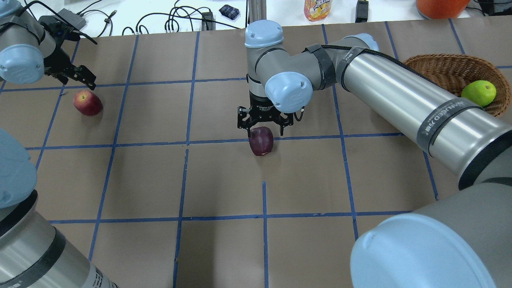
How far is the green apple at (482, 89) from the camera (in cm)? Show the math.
True size ≈ 5.8 cm
Opposite edges: (476, 97), (488, 81)
Size in pixels = √((488 - 476)² + (97 - 81)²) = 20 px
Focal length ≈ 280 px
Depth = focal length × true size / size in pixels = 280 × 5.8 / 20 = 81.2 cm
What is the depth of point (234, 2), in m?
1.259
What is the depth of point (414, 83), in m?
0.378
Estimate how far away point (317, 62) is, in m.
0.498
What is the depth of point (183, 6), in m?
1.241
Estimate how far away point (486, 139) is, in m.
0.286
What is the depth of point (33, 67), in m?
0.564
